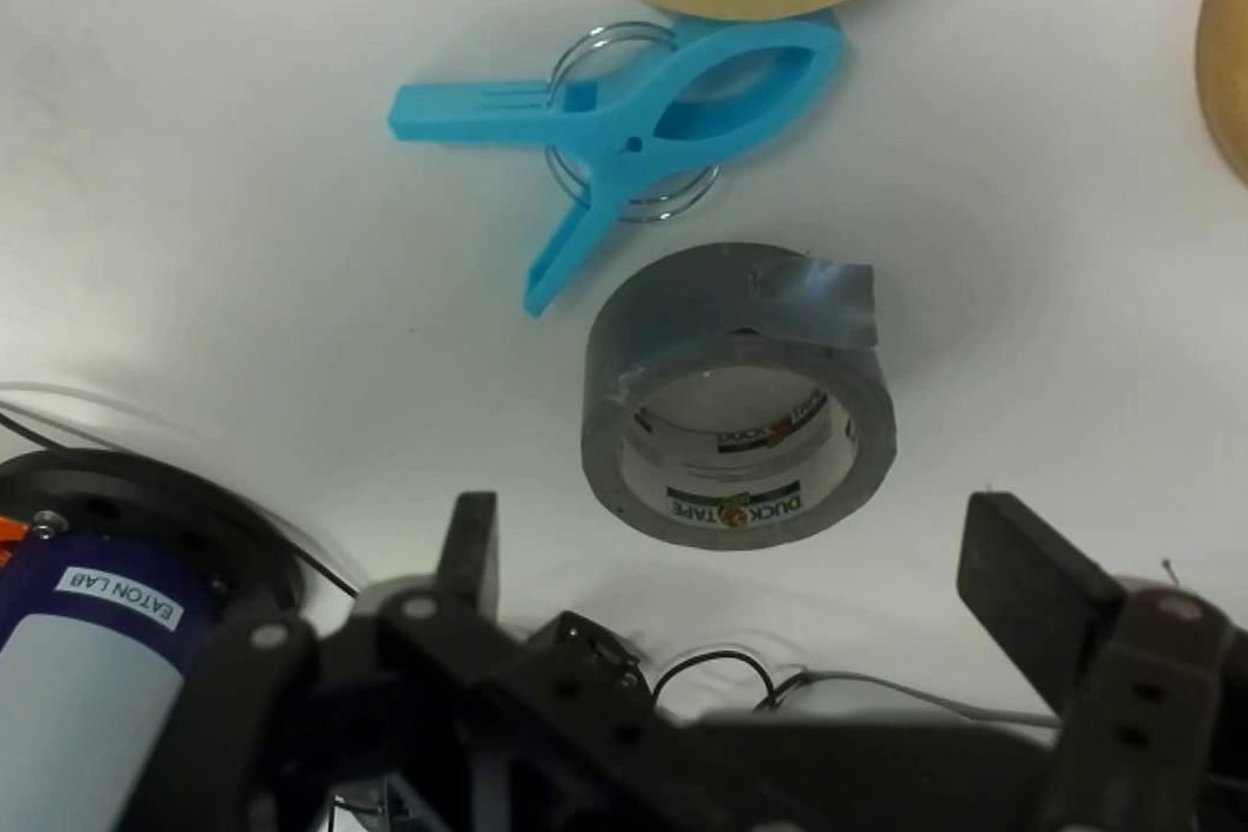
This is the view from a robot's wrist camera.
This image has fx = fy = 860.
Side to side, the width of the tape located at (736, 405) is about 3.8 inches.
